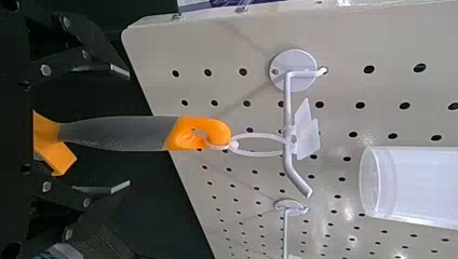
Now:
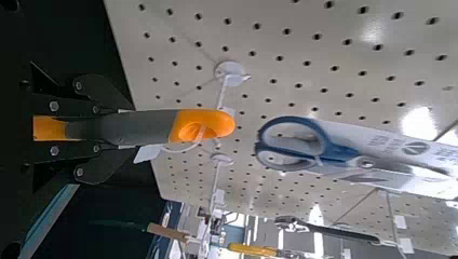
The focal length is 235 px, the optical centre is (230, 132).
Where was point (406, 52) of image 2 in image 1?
out of view
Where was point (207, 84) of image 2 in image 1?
[268, 213]
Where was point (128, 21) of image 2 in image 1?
[193, 175]
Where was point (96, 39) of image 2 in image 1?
[166, 180]
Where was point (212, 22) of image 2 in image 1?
[268, 174]
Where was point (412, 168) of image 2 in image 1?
out of view
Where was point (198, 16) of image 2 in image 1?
[254, 170]
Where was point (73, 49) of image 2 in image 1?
[148, 186]
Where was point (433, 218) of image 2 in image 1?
out of view
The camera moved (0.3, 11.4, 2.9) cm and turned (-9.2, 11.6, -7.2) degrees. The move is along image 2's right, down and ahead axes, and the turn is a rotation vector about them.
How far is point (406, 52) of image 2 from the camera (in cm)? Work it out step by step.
Match in image 1: out of view, so can't triangulate
Depth ~ 22.0 cm
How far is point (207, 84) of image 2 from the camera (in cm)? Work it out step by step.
Match in image 1: (268, 213)
Lens distortion: small
Without the rotation = (268, 213) rotated by (9.2, -11.6, 7.2) degrees = (212, 173)
Disparity in y = 173 - 84 = 89 px
Pixels from centre = 173 - 132 = 41 px
Depth = (focal length * move down - pixels from centre * move ahead) / disparity = (235 * 11.4 - 41 * 2.9) / 89 = (2679 - 118.9) / 89 = 2560.1 / 89 = 28.8 cm
